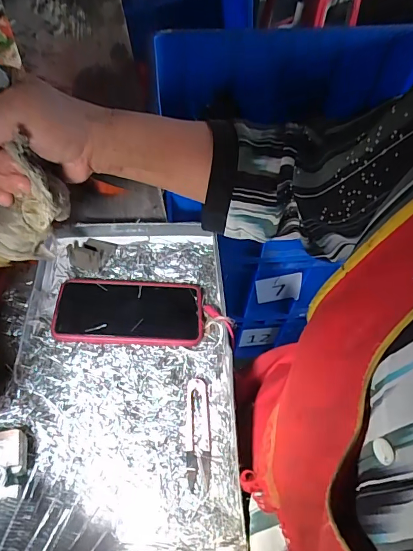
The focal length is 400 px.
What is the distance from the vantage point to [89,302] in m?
0.447

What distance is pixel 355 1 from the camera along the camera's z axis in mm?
1815

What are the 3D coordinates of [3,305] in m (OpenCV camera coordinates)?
(-0.241, 0.036, 0.469)

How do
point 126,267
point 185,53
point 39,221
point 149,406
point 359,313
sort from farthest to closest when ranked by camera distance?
1. point 185,53
2. point 126,267
3. point 149,406
4. point 39,221
5. point 359,313

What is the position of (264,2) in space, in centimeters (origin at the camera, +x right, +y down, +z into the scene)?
(29.0, -138.4, 210.0)

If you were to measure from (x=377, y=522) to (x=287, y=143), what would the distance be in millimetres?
275

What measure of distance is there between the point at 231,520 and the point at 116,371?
17.2 cm

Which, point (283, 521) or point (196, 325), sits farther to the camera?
point (196, 325)

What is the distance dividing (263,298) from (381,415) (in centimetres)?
72.7

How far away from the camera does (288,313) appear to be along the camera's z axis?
3.239ft

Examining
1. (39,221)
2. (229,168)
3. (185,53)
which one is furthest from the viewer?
(185,53)

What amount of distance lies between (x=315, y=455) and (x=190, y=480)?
14.4cm

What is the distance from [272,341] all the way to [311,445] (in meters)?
0.839

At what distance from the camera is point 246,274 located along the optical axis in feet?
2.767

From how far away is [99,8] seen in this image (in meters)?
0.907

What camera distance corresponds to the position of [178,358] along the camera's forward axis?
1.418 feet

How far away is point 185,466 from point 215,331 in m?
0.146

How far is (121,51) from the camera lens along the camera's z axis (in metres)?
0.807

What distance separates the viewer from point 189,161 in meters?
0.324

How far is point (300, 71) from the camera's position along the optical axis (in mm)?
918

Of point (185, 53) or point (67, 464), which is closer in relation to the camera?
point (67, 464)

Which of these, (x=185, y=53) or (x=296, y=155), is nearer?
(x=296, y=155)

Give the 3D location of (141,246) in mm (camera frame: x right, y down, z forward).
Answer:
(-84, -37, 518)
